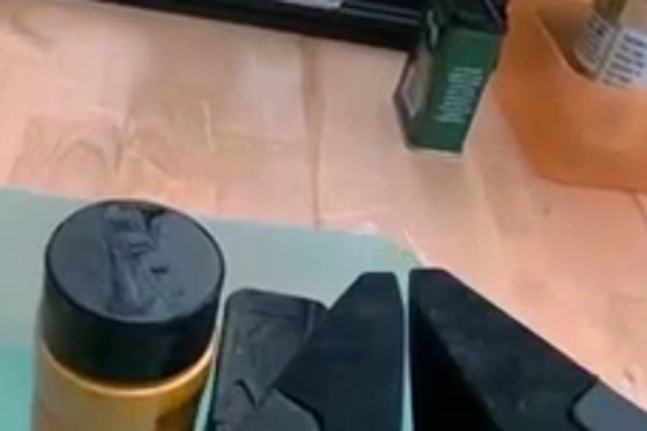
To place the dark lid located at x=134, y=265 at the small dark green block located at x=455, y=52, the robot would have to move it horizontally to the right in the image.
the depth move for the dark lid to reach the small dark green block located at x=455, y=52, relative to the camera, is farther
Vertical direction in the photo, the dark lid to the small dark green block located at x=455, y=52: up.
